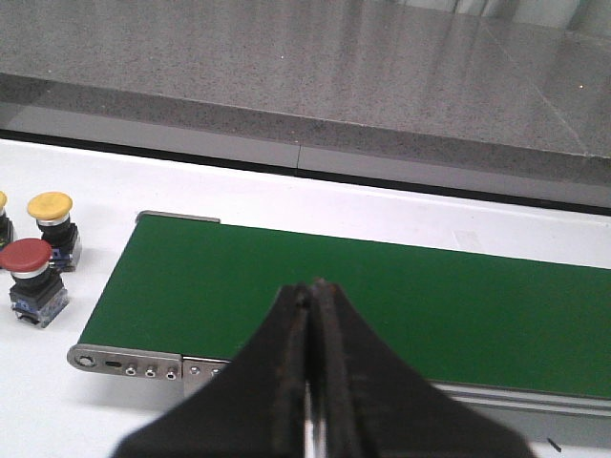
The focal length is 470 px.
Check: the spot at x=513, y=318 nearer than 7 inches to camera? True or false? false
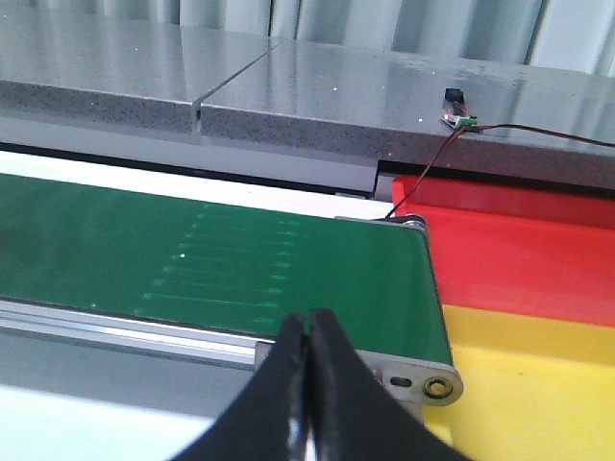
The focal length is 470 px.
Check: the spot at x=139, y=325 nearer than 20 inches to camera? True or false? true
